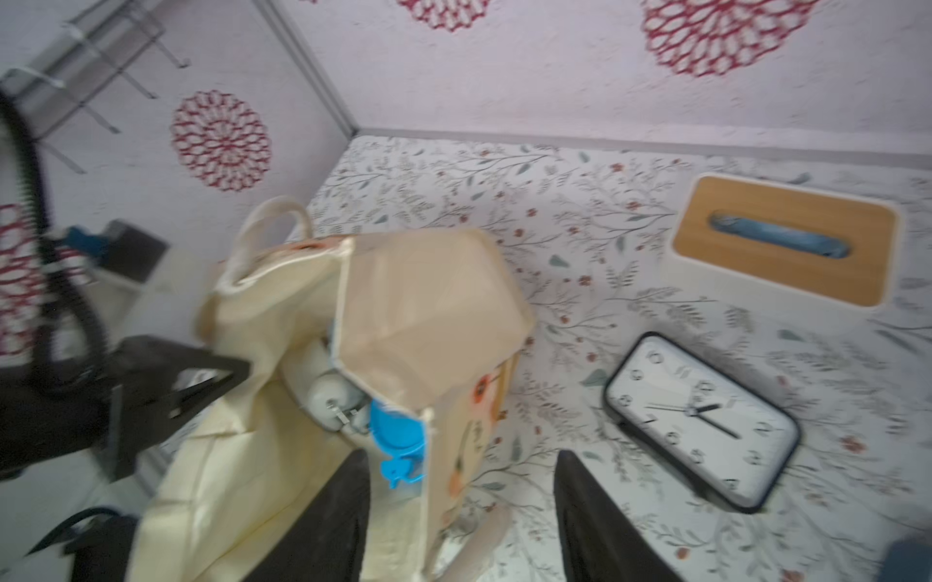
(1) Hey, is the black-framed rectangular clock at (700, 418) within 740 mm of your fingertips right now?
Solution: yes
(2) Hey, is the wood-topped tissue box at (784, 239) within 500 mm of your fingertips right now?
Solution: yes
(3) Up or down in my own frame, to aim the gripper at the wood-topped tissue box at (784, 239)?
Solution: down
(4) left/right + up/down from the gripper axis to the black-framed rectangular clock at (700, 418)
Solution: 231 mm to the right / 163 mm down
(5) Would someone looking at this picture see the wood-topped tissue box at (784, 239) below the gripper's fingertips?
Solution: no
